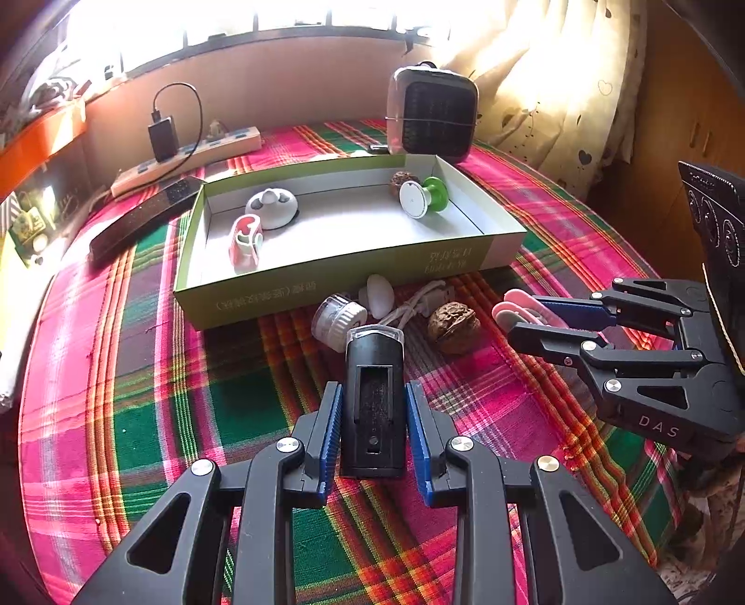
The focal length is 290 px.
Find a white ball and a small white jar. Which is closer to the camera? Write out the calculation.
White ball: pixel (378, 288), depth ≈ 15.7 cm
Small white jar: pixel (337, 321), depth ≈ 13.7 cm
Depths: 13.7 < 15.7
Closer: small white jar
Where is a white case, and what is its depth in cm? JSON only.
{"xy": [273, 207], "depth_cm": 21.1}
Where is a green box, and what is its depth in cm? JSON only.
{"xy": [327, 284], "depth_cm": 16.2}
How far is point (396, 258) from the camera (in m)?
0.164
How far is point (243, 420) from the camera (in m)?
0.127
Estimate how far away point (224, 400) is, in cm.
13.2
